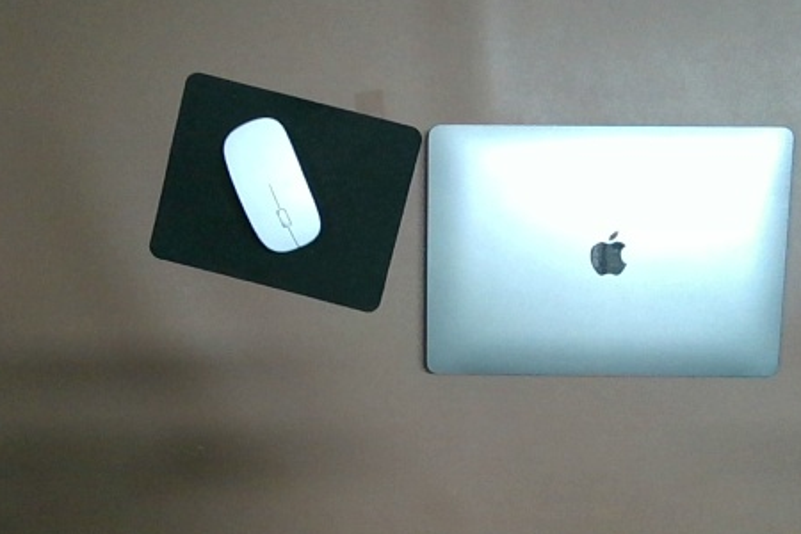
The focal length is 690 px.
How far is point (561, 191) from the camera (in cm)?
57.6
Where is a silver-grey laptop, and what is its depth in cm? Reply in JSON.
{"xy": [593, 250], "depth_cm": 58.1}
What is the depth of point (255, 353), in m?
0.610
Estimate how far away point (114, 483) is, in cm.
62.9
